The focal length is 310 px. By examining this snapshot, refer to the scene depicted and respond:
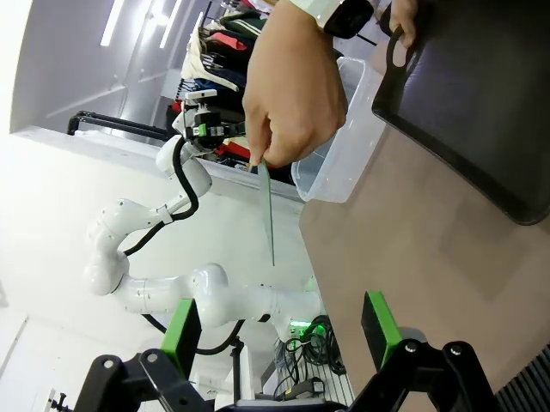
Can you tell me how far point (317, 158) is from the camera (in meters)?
0.792

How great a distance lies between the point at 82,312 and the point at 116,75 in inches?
108.39

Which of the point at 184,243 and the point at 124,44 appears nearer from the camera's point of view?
the point at 184,243

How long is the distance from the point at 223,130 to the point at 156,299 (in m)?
0.505

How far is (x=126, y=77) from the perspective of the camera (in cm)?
361.6

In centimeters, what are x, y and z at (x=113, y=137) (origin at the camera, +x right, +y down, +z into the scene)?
(-119.9, -56.6, 204.3)

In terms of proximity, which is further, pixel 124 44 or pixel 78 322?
pixel 124 44

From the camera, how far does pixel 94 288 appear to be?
75.1cm

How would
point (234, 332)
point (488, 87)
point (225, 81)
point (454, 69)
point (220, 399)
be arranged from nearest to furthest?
point (488, 87) < point (454, 69) < point (234, 332) < point (220, 399) < point (225, 81)

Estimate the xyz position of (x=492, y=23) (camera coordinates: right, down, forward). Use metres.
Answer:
(0.297, -0.260, 0.289)

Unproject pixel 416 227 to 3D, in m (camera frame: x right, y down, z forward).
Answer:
(0.219, 0.022, 0.450)

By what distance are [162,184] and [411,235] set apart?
5.388 feet

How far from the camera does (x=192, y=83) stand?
178.4cm

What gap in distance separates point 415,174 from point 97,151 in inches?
76.32

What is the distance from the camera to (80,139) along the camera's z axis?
1813mm

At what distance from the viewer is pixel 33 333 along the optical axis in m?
2.203

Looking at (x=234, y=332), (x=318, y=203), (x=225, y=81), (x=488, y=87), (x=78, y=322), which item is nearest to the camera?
(x=488, y=87)

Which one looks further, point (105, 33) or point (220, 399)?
point (105, 33)

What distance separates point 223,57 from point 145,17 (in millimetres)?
2734

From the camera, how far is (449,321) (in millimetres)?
333

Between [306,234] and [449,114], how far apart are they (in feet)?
1.859

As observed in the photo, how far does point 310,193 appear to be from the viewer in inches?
25.56

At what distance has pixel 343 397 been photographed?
676 mm
